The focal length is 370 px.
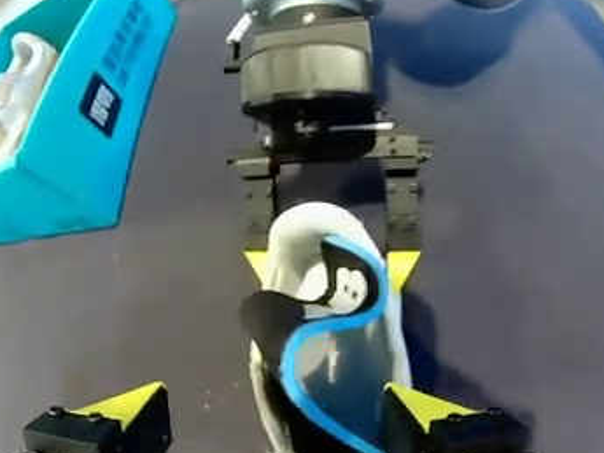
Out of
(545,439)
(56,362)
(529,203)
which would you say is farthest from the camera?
(56,362)

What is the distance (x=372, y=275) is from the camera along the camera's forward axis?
0.171 meters

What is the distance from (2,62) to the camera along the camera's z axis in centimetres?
42.2

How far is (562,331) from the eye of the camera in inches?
8.99

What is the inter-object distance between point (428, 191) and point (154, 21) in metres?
0.413

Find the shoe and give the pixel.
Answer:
(333,387)

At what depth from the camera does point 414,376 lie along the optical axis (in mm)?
243

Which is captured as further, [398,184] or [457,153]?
[457,153]

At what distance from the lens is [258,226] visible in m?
0.245

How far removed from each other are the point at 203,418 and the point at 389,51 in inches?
15.69

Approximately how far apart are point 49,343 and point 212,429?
0.210m

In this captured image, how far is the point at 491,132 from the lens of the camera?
0.304m

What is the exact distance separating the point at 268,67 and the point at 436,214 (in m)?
0.187

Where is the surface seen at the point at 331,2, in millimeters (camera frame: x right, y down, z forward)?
(20, -137, 196)

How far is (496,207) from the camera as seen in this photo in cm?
27.8

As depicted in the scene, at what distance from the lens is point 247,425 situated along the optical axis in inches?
9.90

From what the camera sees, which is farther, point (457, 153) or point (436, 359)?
point (457, 153)

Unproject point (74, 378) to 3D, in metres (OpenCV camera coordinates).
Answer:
(-0.223, 0.148, 0.293)
